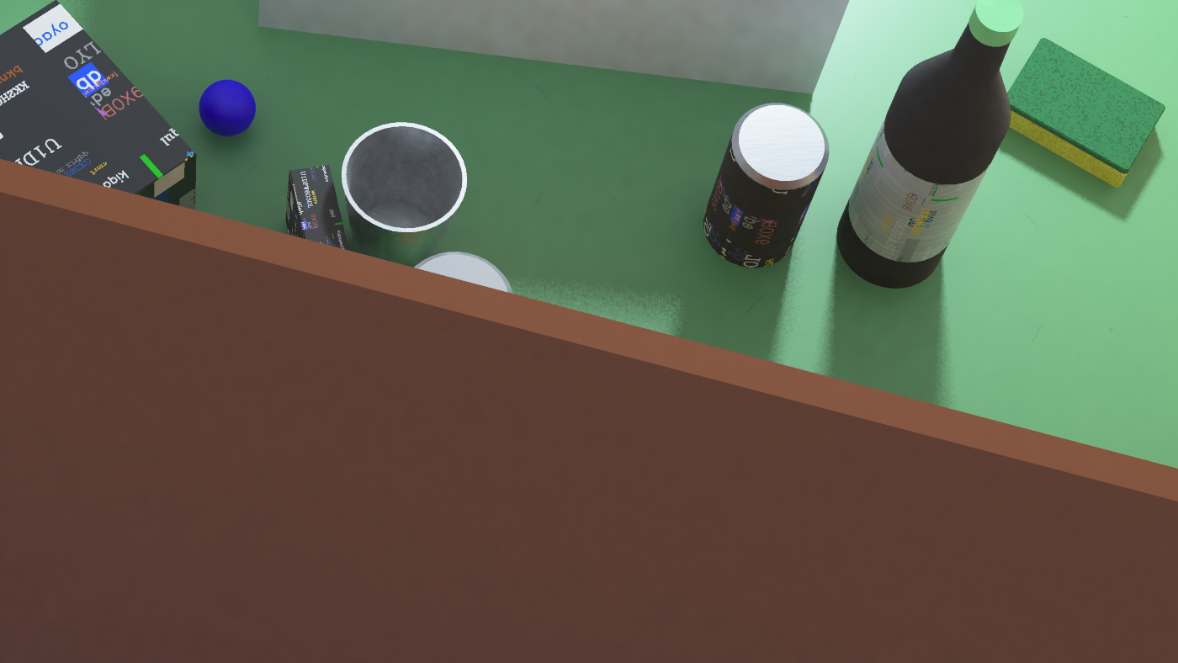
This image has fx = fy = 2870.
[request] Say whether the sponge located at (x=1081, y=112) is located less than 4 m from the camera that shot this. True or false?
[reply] true
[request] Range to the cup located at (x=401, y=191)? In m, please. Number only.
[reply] 1.97
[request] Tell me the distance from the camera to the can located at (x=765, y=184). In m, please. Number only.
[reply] 1.89
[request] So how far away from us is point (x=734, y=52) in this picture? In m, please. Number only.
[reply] 2.02
